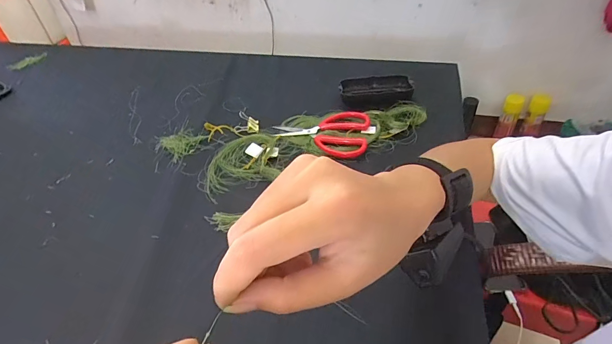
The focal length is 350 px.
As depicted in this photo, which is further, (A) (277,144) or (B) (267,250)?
(A) (277,144)

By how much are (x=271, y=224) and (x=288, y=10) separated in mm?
1185

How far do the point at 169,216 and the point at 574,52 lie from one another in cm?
139.9

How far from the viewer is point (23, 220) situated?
41.3 centimetres

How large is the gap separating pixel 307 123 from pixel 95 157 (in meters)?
0.308

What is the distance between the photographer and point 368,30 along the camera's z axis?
45.94 inches

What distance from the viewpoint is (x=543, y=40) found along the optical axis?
1129 millimetres

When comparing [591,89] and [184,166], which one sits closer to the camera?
[184,166]

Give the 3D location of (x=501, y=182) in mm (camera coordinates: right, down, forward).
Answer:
(178, 9, 315)

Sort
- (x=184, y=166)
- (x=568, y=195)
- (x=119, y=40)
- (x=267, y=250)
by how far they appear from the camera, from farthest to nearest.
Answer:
(x=119, y=40) > (x=184, y=166) > (x=568, y=195) > (x=267, y=250)

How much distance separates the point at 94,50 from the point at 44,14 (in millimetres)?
1845

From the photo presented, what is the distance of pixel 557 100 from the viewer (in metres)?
1.224

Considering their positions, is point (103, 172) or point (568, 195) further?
point (103, 172)

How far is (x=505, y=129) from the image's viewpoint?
1.272 meters

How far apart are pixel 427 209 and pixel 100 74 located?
0.697m

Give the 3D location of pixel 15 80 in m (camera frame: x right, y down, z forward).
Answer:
(-0.562, -0.178, 0.672)

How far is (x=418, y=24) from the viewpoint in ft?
3.696

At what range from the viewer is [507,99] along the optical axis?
1218 millimetres

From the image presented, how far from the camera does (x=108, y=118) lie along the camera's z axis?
565 mm

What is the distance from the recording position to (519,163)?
302 mm

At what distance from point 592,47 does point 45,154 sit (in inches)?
61.38

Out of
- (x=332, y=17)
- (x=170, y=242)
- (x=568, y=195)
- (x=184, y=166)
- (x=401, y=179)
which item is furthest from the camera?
(x=332, y=17)

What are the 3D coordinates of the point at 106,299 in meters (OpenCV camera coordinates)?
(-0.192, 0.123, 0.335)
